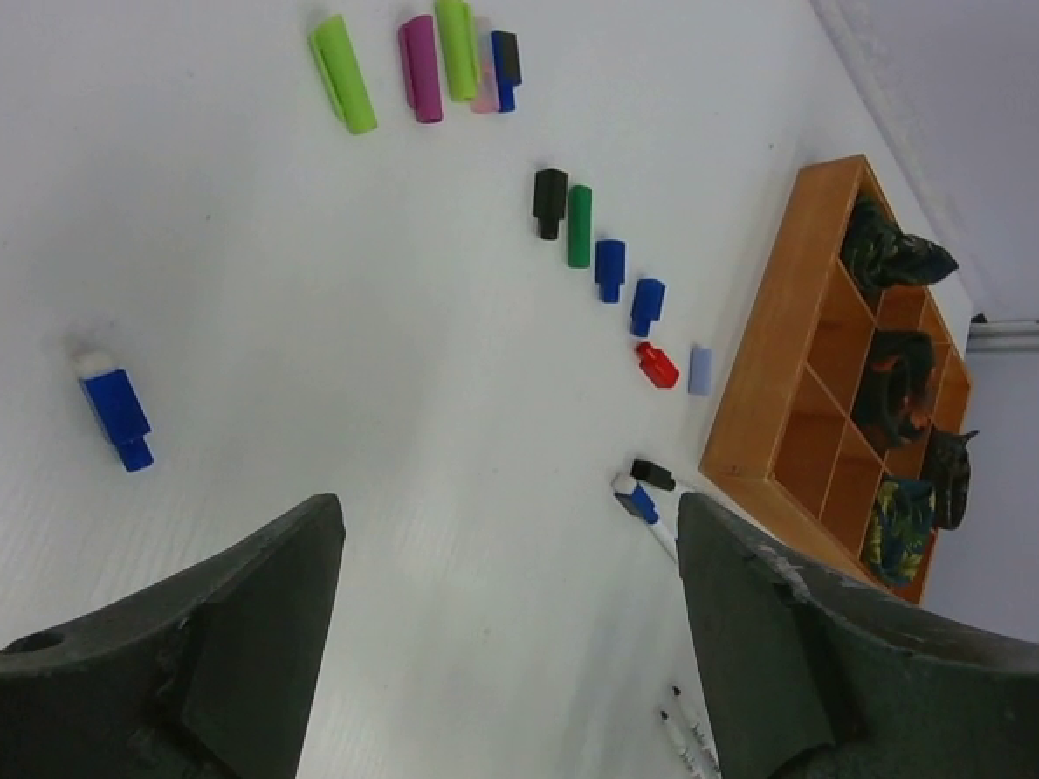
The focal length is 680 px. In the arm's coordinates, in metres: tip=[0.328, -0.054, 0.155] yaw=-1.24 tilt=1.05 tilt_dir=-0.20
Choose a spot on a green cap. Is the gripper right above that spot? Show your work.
Green cap: pixel (582, 193)
Where the gripper would land: (253, 460)
Offset right in the image ≈ 0.167 m
Offset up in the image ≈ 0.128 m
Image right, in the arm's axes = (cos(yaw), sin(yaw)) = (cos(-1.24), sin(-1.24)) = (0.325, -0.946)
Image up, in the arm's axes = (-sin(yaw), cos(yaw)) = (0.946, 0.325)
Move = offset right × image right + offset up × image up = 0.167 × (0.325, -0.946) + 0.128 × (0.946, 0.325) = (0.175, -0.116) m
Goal = tip + move = (0.328, -0.054) + (0.175, -0.116) = (0.503, -0.170) m
Length of the move = √(0.175² + (-0.116)²) = 0.210 m
Lined up (within 0.02 m)? 0.210 ≥ 0.02, so no
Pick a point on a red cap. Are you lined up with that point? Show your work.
Red cap: pixel (655, 362)
Where the gripper would land: (253, 460)
Offset right in the image ≈ 0.233 m
Offset up in the image ≈ 0.042 m
Image right, in the arm's axes = (cos(yaw), sin(yaw)) = (cos(-1.24), sin(-1.24)) = (0.325, -0.946)
Image up, in the arm's axes = (-sin(yaw), cos(yaw)) = (0.946, 0.325)
Move = offset right × image right + offset up × image up = 0.233 × (0.325, -0.946) + 0.042 × (0.946, 0.325) = (0.115, -0.207) m
Goal = tip + move = (0.328, -0.054) + (0.115, -0.207) = (0.443, -0.261) m
Length of the move = √(0.115² + (-0.207)²) = 0.237 m
Lined up (within 0.02 m)? 0.237 ≥ 0.02, so no
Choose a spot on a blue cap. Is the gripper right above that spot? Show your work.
Blue cap: pixel (652, 289)
Where the gripper would land: (253, 460)
Offset right in the image ≈ 0.227 m
Offset up in the image ≈ 0.084 m
Image right, in the arm's axes = (cos(yaw), sin(yaw)) = (cos(-1.24), sin(-1.24)) = (0.325, -0.946)
Image up, in the arm's axes = (-sin(yaw), cos(yaw)) = (0.946, 0.325)
Move = offset right × image right + offset up × image up = 0.227 × (0.325, -0.946) + 0.084 × (0.946, 0.325) = (0.153, -0.187) m
Goal = tip + move = (0.328, -0.054) + (0.153, -0.187) = (0.481, -0.241) m
Length of the move = √(0.153² + (-0.187)²) = 0.242 m
Lined up (within 0.02 m)? 0.242 ≥ 0.02, so no
